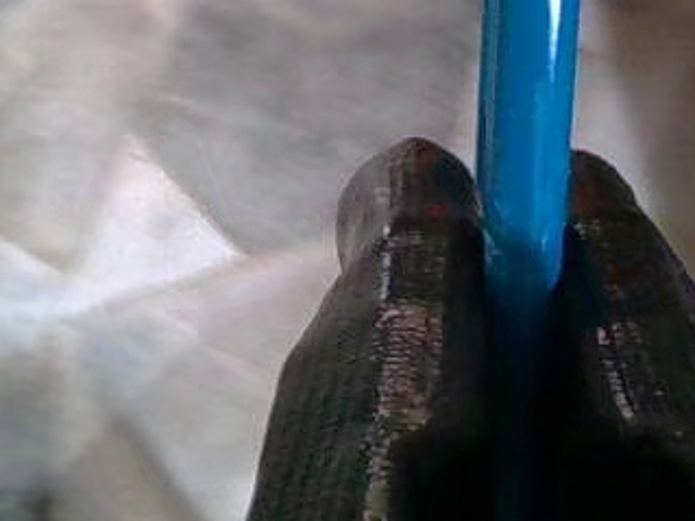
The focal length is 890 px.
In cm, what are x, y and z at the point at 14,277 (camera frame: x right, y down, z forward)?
(-29.9, 1.4, 82.2)

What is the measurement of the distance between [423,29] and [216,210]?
0.269 metres

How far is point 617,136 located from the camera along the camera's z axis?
32.49 inches

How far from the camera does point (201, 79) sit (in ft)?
2.805

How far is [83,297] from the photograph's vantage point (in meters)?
0.811

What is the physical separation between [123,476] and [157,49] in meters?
0.397

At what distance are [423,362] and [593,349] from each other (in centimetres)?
1.3

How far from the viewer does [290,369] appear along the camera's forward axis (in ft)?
0.243

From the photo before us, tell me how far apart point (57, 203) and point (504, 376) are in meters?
0.818

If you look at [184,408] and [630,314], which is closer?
[630,314]

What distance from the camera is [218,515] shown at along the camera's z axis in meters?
0.759

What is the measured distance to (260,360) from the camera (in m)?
0.786

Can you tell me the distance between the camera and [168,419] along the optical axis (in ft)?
2.562

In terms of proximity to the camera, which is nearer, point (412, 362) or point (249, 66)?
point (412, 362)

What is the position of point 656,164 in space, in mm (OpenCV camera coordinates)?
(294, -90, 818)

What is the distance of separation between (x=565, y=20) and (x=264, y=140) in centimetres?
77.8

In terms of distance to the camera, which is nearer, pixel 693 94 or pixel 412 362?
pixel 412 362

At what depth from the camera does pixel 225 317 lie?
2.616ft

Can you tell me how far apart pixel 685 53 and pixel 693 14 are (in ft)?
0.159

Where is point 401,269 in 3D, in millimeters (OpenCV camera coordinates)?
(4, 1, 72)

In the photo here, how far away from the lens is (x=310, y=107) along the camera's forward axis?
0.841 metres
